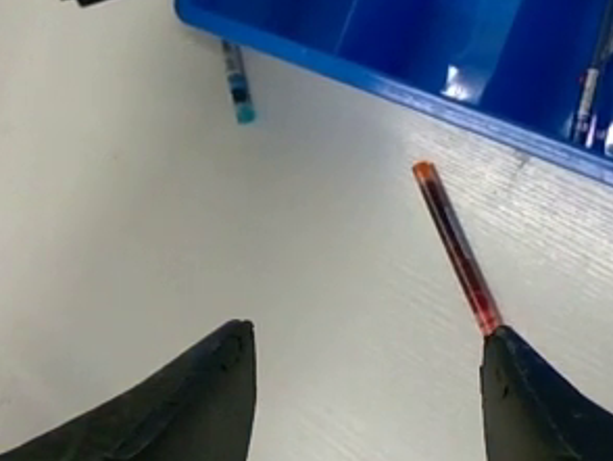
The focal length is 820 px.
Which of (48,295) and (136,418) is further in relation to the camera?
(48,295)

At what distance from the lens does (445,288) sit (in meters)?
0.43

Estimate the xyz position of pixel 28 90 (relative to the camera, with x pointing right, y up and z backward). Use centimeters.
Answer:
(-20.1, 10.2, -62.1)

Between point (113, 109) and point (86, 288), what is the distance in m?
0.12

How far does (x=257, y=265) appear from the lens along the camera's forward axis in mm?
496

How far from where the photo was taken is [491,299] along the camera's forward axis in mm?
411

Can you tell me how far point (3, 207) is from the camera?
0.63 metres

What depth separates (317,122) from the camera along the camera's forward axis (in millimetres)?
478

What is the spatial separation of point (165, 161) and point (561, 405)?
1.519 feet

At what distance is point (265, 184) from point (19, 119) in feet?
0.76

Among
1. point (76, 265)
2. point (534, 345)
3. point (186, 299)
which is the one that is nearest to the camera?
point (534, 345)

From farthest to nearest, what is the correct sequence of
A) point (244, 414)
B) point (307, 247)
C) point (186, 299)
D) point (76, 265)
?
point (76, 265) > point (186, 299) > point (307, 247) > point (244, 414)

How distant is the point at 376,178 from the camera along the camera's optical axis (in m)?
0.45

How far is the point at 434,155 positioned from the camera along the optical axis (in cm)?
43.5

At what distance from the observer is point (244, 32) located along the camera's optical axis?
15.88 inches

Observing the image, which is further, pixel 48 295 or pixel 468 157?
pixel 48 295

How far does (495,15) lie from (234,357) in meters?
0.33

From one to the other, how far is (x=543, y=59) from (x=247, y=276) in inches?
8.60

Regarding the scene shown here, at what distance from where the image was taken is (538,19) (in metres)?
0.36

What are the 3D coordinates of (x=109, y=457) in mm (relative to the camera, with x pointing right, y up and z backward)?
(-20, -24, -87)

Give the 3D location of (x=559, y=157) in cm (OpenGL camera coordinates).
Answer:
(9.9, 2.9, -31.2)

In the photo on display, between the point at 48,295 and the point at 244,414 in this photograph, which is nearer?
the point at 244,414

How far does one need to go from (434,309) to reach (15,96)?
0.37 meters
